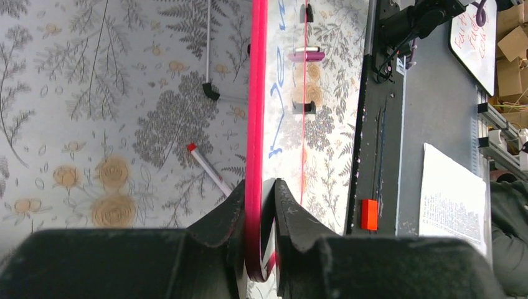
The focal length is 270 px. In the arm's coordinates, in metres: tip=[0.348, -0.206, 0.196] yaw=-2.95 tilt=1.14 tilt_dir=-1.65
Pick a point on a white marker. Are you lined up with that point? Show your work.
White marker: pixel (213, 174)
Going straight down, the gripper lands at: (180, 195)
Offset right in the picture ≈ 0.037 m
Offset up in the picture ≈ 0.026 m
Picture right, in the arm's axes = (cos(yaw), sin(yaw)) = (cos(-2.95), sin(-2.95)) = (-0.982, -0.190)
Picture up, in the arm's axes = (-sin(yaw), cos(yaw)) = (0.190, -0.982)
Move = offset right × picture right + offset up × picture up = 0.037 × (-0.982, -0.190) + 0.026 × (0.190, -0.982) = (-0.031, -0.033) m
Target = tip + move = (0.348, -0.206) + (-0.031, -0.033) = (0.317, -0.239) m
Length of the move = √((-0.031)² + (-0.033)²) = 0.045 m
Lined up (within 0.02 m)? 0.045 ≥ 0.02, so no
